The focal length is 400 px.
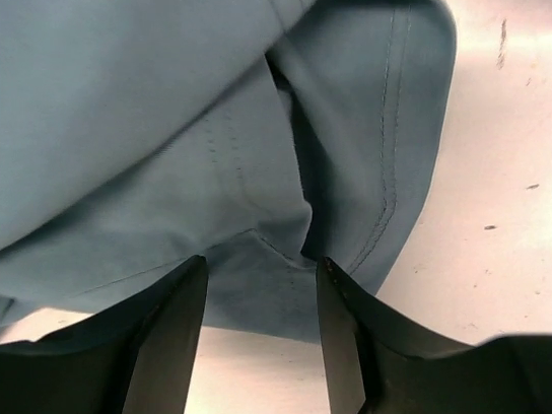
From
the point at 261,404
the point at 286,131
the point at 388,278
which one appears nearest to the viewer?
the point at 286,131

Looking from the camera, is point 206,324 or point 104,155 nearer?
point 104,155

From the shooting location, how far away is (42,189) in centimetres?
9.7

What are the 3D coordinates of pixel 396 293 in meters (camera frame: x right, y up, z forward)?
(0.053, -0.038, 0.172)

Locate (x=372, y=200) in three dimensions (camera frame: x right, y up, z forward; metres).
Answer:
(0.036, 0.002, 0.148)

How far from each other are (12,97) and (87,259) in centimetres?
6.5

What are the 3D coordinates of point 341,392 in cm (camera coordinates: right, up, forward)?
(1.6, -4.5, 9.4)

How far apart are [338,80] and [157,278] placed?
97 mm

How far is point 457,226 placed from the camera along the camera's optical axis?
0.528 feet

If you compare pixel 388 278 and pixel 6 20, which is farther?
pixel 388 278

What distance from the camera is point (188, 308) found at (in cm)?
11.8

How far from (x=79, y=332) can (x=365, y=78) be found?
11.5 cm

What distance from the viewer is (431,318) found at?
175 millimetres

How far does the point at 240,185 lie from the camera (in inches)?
4.92

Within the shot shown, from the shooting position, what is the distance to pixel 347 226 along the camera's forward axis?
0.496ft

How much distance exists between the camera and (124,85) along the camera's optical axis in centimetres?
9.0

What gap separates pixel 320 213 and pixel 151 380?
0.285 feet

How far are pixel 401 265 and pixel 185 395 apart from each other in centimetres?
10.1

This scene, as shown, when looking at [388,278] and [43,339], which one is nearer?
[43,339]

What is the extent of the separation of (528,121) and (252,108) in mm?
105

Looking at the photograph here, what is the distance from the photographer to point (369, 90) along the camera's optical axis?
0.139 m

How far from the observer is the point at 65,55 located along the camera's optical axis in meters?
0.086

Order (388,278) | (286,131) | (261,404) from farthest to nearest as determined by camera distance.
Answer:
1. (261,404)
2. (388,278)
3. (286,131)
